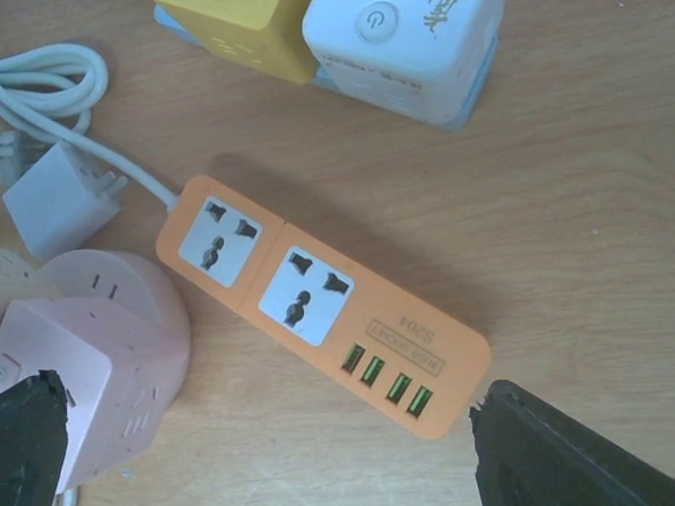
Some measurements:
<question>Which direction in the image, down or up, should the white charger cube at (404, 17) be moved toward the orange power strip?</question>
<answer>down</answer>
<question>The orange power strip moves left: farther from gripper? Write 1 for yes and 0 for no.</question>
<answer>0</answer>
<question>In the frame, are the jaws right or left of the white charger cube at (404, 17)?</question>
<answer>left</answer>
